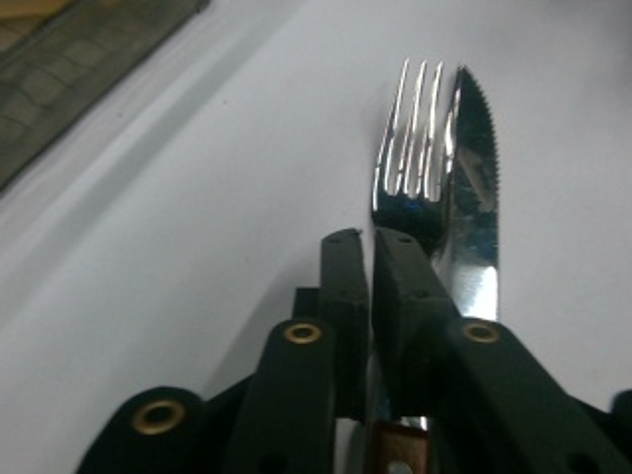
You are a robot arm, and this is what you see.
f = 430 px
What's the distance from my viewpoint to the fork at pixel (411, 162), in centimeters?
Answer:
13.9 cm from the camera.
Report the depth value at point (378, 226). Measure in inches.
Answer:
4.6 in from the camera.
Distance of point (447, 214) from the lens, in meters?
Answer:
It's roughly 0.113 m from the lens.
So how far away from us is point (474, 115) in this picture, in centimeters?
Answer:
The depth is 14.5 cm.
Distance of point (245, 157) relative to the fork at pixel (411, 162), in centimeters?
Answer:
I'd say 5.4 cm.
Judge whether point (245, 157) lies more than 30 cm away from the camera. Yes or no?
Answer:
No
